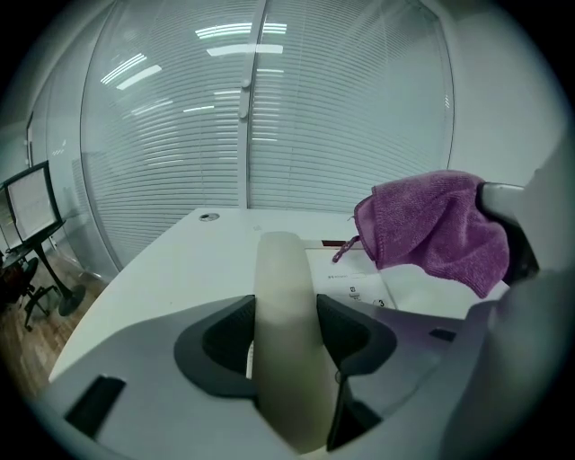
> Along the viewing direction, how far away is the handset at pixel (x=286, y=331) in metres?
roughly 0.077 meters
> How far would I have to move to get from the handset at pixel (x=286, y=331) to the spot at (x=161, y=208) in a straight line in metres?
roughly 0.699 meters
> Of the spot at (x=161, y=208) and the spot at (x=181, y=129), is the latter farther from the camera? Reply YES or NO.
NO
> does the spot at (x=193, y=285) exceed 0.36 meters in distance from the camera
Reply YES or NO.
NO
